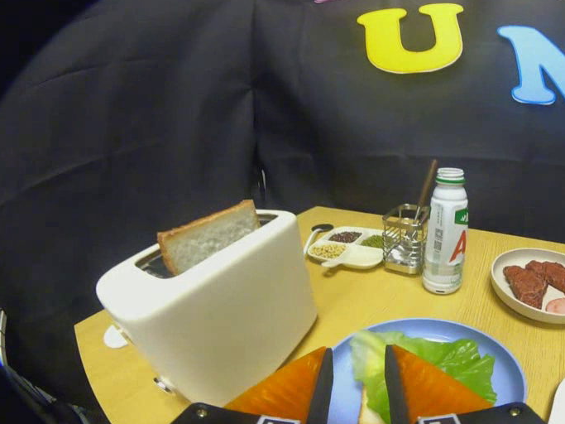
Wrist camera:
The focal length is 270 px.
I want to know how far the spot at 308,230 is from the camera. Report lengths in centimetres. 70.4
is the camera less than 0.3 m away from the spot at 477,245 no
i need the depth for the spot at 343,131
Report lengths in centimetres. 74.1
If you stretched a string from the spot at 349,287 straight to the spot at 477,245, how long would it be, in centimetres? 30.7
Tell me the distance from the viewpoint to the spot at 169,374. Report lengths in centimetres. 15.6
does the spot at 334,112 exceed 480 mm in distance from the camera yes
